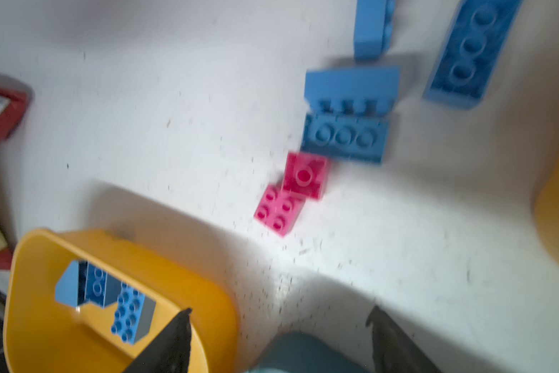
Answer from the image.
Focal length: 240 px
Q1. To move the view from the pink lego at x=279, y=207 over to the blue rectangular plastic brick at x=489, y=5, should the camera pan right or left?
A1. Right

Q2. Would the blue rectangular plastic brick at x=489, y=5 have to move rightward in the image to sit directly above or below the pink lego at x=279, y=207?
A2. No

